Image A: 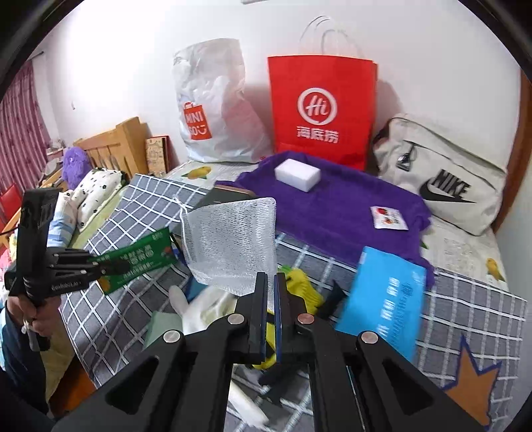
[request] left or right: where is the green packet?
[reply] left
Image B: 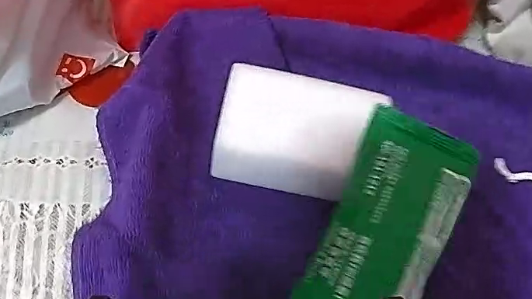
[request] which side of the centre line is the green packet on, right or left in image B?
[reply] right
